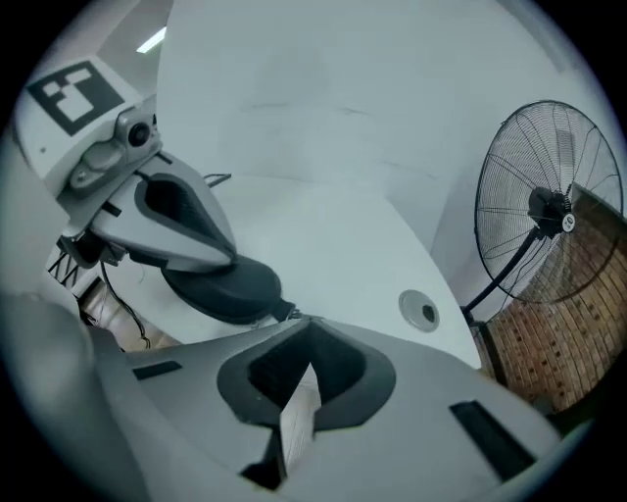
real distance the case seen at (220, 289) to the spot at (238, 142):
648 mm.
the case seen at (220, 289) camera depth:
101 mm.
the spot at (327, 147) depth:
483 mm.
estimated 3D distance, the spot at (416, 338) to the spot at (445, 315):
75 mm.
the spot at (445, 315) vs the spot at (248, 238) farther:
The spot at (248, 238).
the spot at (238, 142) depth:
491 mm.
